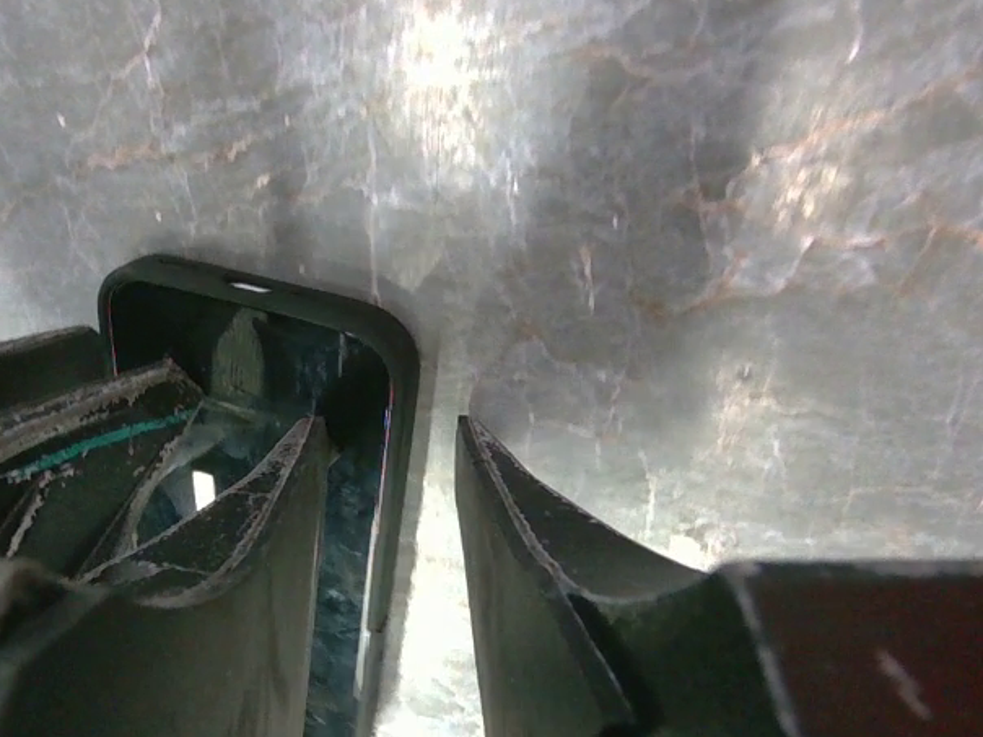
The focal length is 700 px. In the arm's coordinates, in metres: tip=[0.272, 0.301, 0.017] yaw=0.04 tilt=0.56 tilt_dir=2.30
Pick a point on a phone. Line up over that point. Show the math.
Phone: at (290, 350)
Going straight down, the gripper lands at: (390, 435)
Gap right in the image ≈ -0.022 m
Gap up in the image ≈ 0.016 m
Image right, in the arm's axes = (cos(yaw), sin(yaw)) = (cos(0.04), sin(0.04)) = (0.999, 0.040)
Image up, in the arm's axes = (-sin(yaw), cos(yaw)) = (-0.040, 0.999)
Move = gap right * image right + gap up * image up = -0.022 * (0.999, 0.040) + 0.016 * (-0.040, 0.999) = (-0.023, 0.015) m
Target = tip + move = (0.272, 0.301) + (-0.023, 0.015) = (0.249, 0.316) m
Distance to move = sqrt((-0.023)^2 + 0.015^2) = 0.027 m
Lined up before moving (within 0.02 m)? 0.027 >= 0.02, so no
